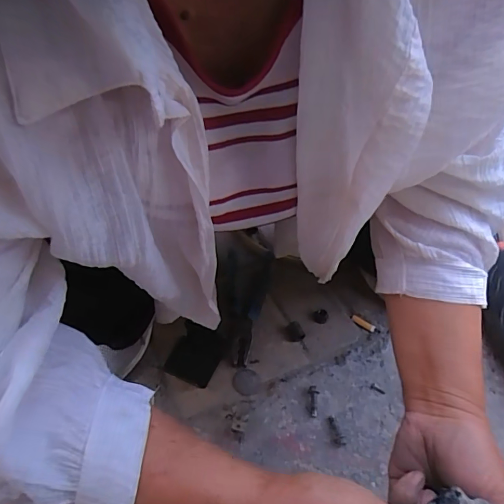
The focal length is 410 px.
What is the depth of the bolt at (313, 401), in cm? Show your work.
Opposite edges: (312, 385), (316, 417)
Actual size ≈ 4.3 cm
Size in pixels = √((316 - 312)² + (417 - 385)²) = 32 px
Depth = focal length · actual size / size in pixels = 410 · 4.3 / 32 = 55.1 cm
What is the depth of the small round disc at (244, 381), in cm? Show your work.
Opposite edges: (246, 367), (246, 395)
Actual size ≈ 4.0 cm
Size in pixels = 395 - 367 = 28 px
Depth = focal length · actual size / size in pixels = 410 · 4.0 / 28 = 58.6 cm
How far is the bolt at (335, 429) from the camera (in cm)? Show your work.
Opposite edges: (333, 416), (339, 446)
Actual size ≈ 4.0 cm
Size in pixels = √((339 - 333)² + (446 - 416)²) = 31 px
Depth = focal length · actual size / size in pixels = 410 · 4.0 / 31 = 52.9 cm
